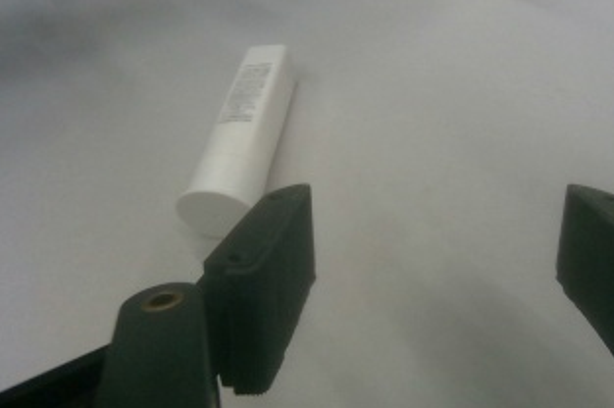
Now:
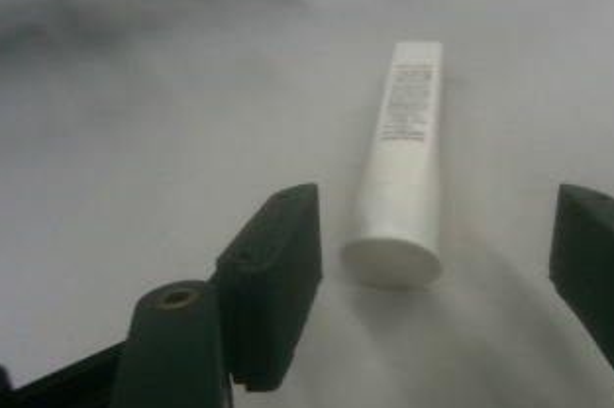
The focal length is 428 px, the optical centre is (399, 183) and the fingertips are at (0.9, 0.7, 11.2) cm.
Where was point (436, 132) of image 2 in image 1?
[267, 115]
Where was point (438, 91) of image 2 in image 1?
[273, 83]
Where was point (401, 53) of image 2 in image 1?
[250, 56]
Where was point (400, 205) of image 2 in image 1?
[222, 168]
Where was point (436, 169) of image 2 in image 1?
[263, 142]
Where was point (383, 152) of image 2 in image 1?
[219, 131]
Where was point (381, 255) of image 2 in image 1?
[210, 207]
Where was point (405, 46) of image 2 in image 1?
[255, 50]
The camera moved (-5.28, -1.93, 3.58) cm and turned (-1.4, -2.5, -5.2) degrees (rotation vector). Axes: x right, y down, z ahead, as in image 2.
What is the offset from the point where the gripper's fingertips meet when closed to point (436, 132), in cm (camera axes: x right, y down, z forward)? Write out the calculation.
In image 1: (267, 115)
Lens distortion: small
With the camera's turn undone = (267, 115) rotated by (1.4, 2.5, 5.2) degrees = (294, 94)
Disparity in x = 294 - 436 = -142 px
Pixels from centre = 294 - 399 = -105 px
Depth = (focal length * move right - pixels from centre * move ahead) / disparity = (428 * (-5.28) - (-105) * 3.58) / (-142) = (-2259.84 - (-375.9)) / (-142) = -1883.94 / (-142) = 13.3 cm
Right of the camera = (x - centre x) * depth / focal length = (436 - 399) * 13.3 / 428 = 1.1 cm
Down from the camera = (y - centre y) * depth / focal length = (132 - 183) * 13.3 / 428 = -1.6 cm
From the fingertips = (right, down, depth) - fingertips = (1.1, -1.6, 13.3) - (0.9, 0.7, 11.2) = (0.2, -2.3, 2.1) cm
Between the fingers? no
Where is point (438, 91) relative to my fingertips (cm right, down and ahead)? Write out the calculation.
In image 1: (273, 83)
Lens distortion: small
With the camera's turn undone = (273, 83) rotated by (1.4, 2.5, 5.2) degrees = (302, 63)
Disparity in x = 302 - 438 = -136 px
Pixels from centre = 302 - 399 = -97 px
Depth = (focal length * move right - pixels from centre * move ahead) / disparity = (428 * (-5.28) - (-97) * 3.58) / (-136) = (-2259.84 - (-347.26)) / (-136) = -1912.58 / (-136) = 14.1 cm
Right of the camera = (x - centre x) * depth / focal length = (438 - 399) * 14.1 / 428 = 1.3 cm
Down from the camera = (y - centre y) * depth / focal length = (91 - 183) * 14.1 / 428 = -3.0 cm
From the fingertips = (right, down, depth) - fingertips = (1.3, -3.0, 14.1) - (0.9, 0.7, 11.2) = (0.4, -3.7, 2.9) cm
Between the fingers? no
